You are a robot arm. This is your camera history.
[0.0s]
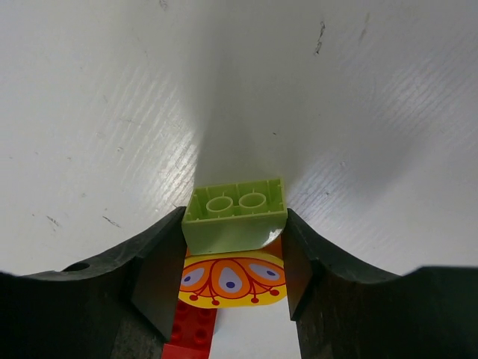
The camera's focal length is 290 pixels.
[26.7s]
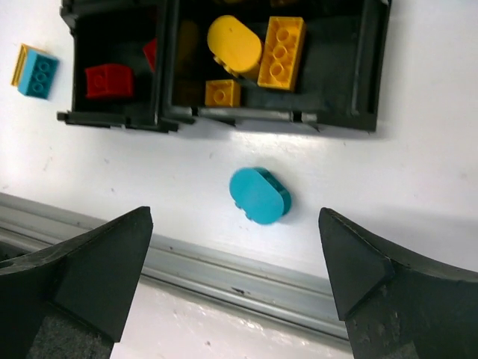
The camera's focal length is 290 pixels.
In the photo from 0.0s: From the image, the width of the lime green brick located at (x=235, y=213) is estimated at 4.3 centimetres.
